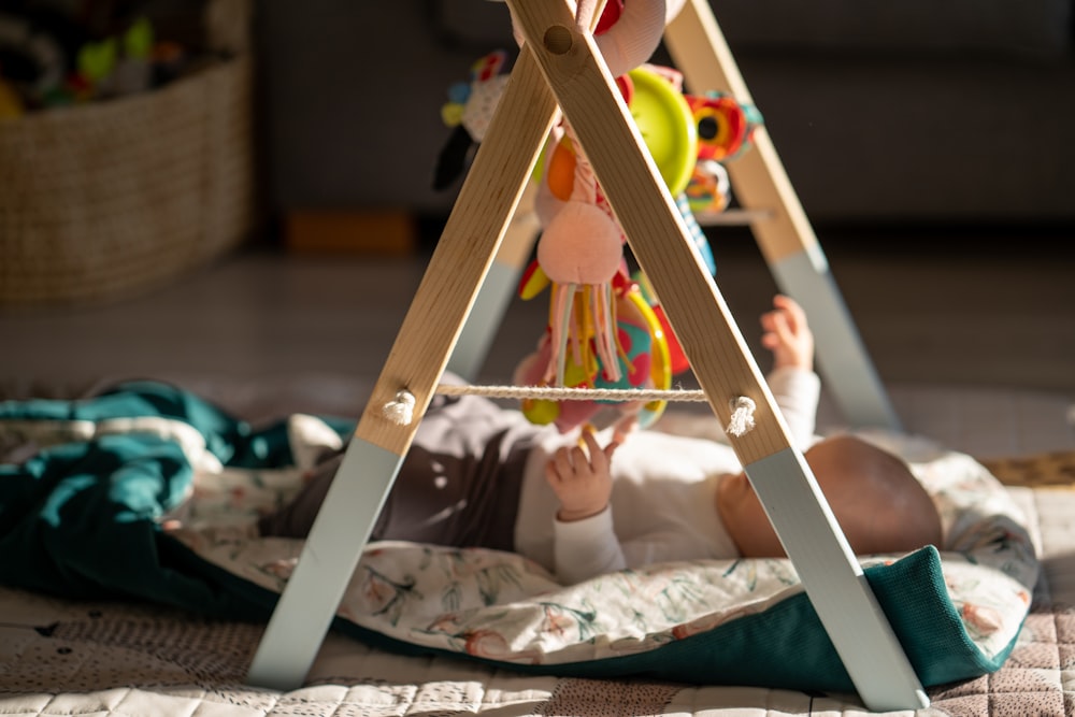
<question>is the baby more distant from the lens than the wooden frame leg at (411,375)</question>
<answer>Yes</answer>
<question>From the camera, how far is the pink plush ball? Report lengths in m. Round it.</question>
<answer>1.5</answer>
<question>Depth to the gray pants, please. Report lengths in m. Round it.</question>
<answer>1.7</answer>
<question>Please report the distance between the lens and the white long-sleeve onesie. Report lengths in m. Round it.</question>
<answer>1.7</answer>
